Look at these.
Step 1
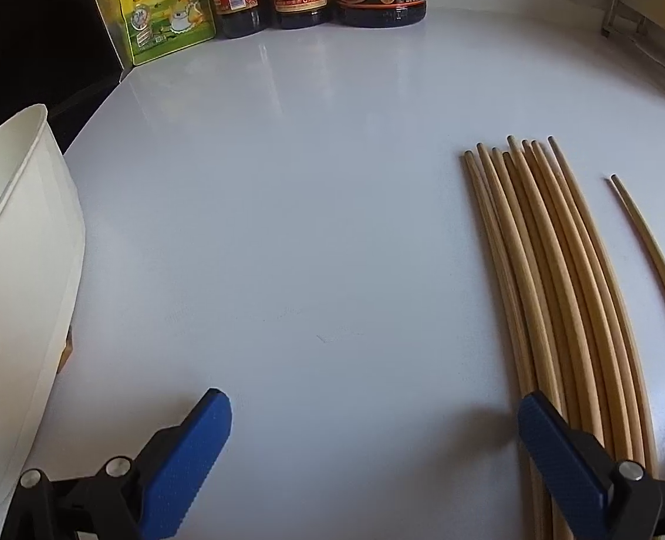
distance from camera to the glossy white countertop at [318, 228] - 16.8cm.
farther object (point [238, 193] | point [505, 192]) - Point [238, 193].
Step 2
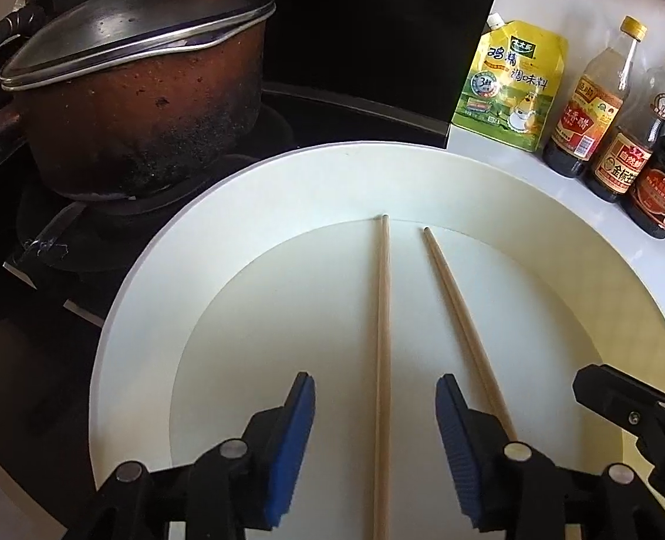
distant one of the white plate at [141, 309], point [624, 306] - Point [624, 306].
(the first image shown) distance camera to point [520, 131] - 19.4cm.
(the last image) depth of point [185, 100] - 16.3cm.
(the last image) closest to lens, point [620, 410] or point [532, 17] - Point [620, 410].
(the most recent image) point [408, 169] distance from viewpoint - 21.9cm.
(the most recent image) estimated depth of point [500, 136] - 41.8cm.
